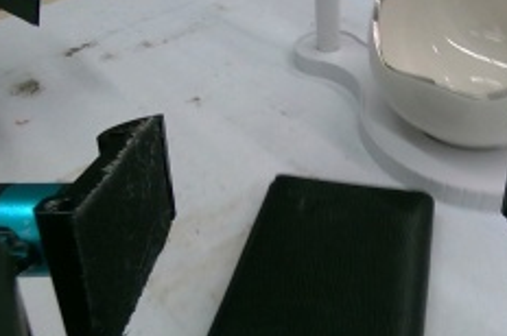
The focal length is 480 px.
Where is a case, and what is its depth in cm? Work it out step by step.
Position in the image: (320, 291)
Opposite edges: (222, 302), (422, 320)
Size in pixels = sqrt((422 - 222)^2 + (320 - 302)^2) = 201 px
Physical size: about 8.9 cm
Depth = focal length * physical size / size in pixels = 480 * 8.9 / 201 = 21.3 cm
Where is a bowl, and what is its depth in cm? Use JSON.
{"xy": [494, 49], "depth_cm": 30.4}
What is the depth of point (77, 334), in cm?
7.3
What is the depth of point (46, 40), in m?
0.471
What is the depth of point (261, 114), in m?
0.357
